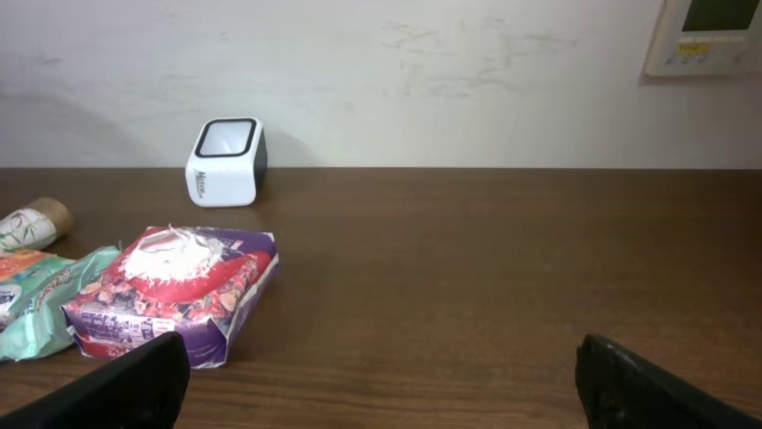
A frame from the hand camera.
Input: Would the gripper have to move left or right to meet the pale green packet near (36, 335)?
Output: left
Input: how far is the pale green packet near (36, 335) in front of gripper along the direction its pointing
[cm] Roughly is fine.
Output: 15
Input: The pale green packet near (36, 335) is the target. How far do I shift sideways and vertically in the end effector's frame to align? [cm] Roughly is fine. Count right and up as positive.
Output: (-25, -13)
